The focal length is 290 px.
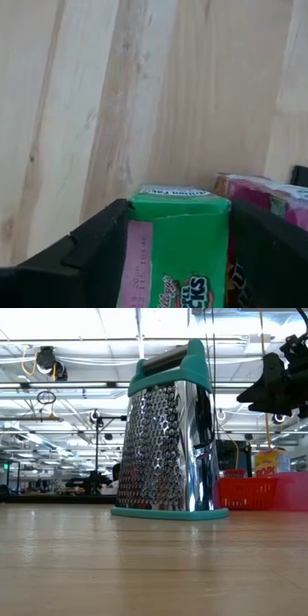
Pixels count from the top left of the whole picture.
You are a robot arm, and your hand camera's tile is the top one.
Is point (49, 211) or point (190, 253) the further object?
point (49, 211)

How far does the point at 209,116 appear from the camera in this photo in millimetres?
230

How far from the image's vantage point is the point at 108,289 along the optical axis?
0.076m

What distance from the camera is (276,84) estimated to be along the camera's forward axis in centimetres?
23.4

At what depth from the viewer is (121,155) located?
225 mm

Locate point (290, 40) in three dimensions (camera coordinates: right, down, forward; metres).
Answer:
(0.113, -0.094, 0.236)

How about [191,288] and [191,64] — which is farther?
[191,64]

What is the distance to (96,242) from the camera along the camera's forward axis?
0.070m

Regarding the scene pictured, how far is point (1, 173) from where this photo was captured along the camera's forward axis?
21.9 centimetres

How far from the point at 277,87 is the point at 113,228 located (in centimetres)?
20.6

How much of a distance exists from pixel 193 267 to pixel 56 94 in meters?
0.174

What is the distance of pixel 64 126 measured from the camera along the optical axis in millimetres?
222

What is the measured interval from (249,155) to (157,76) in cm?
9.8

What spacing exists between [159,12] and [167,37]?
0.022 metres

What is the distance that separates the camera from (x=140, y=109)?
22.7 centimetres

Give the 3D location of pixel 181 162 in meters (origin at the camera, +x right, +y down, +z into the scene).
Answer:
(0.022, 0.007, 0.228)
